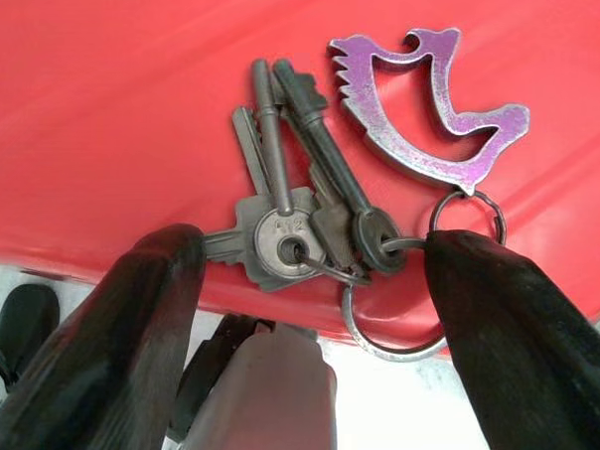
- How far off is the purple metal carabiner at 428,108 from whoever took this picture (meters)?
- roughly 0.116m
